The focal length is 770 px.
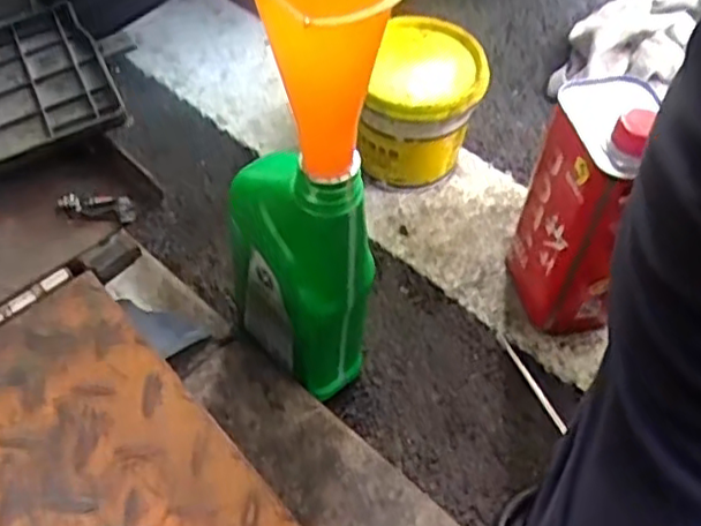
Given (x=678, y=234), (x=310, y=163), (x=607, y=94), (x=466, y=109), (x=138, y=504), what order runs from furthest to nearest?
1. (x=466, y=109)
2. (x=607, y=94)
3. (x=310, y=163)
4. (x=138, y=504)
5. (x=678, y=234)

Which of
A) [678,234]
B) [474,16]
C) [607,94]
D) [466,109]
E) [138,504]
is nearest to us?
[678,234]

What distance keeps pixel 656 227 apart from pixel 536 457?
42.1 cm

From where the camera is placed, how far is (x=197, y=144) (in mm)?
770

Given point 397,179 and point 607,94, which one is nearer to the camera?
point 607,94

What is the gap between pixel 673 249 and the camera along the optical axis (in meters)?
0.196

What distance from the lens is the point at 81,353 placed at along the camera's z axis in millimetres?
412

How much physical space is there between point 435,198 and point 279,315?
258 millimetres

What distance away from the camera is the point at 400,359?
639 millimetres

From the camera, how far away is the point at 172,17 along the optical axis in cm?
79.7

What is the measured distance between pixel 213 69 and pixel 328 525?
0.524m

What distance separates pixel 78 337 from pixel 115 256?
0.135 meters

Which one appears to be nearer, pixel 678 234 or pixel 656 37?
pixel 678 234

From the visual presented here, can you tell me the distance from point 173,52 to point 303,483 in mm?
525

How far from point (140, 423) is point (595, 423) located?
260 millimetres

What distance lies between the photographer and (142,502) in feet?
1.278

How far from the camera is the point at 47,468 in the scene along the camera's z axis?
0.387 meters

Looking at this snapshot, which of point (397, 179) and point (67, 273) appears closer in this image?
point (67, 273)

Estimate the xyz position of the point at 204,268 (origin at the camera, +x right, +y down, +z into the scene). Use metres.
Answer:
(-0.128, 0.005, 0.674)

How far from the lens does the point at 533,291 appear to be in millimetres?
642

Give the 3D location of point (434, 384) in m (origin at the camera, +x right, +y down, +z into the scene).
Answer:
(0.067, 0.098, 0.626)

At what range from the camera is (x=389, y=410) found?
0.612m

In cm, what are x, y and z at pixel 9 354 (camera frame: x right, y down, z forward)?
(-18.2, 4.9, 40.3)
